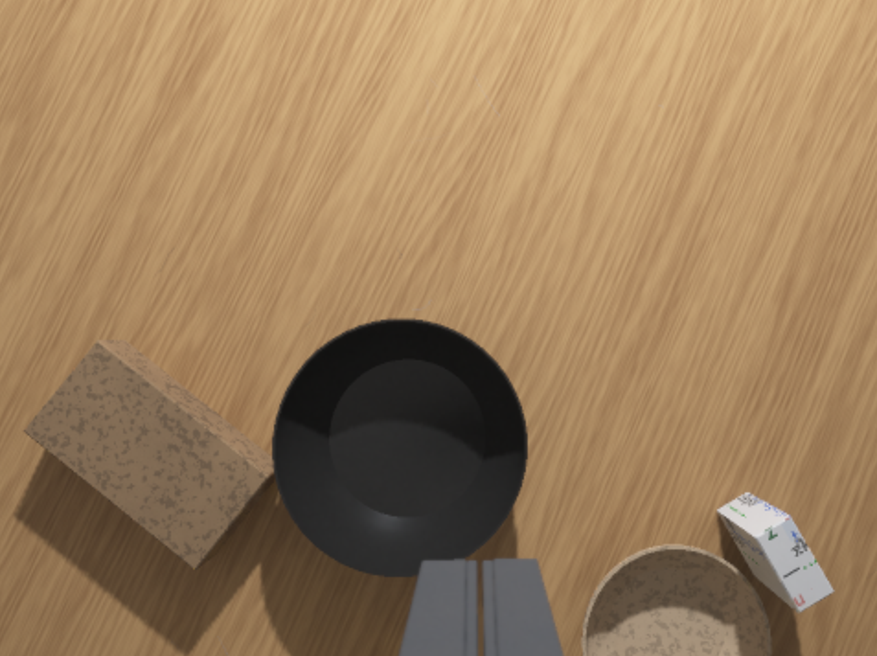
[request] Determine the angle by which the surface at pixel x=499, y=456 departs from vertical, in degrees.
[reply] 40
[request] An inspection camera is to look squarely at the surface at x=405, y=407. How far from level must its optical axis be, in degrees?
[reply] 90
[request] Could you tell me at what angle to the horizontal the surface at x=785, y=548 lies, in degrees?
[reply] 0
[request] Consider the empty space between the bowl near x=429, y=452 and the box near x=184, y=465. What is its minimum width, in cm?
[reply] 0.9
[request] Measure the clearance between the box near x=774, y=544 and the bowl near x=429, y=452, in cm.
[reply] 10.8
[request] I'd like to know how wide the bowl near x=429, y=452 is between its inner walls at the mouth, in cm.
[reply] 12.2
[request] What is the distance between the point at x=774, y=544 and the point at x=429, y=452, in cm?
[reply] 17.5
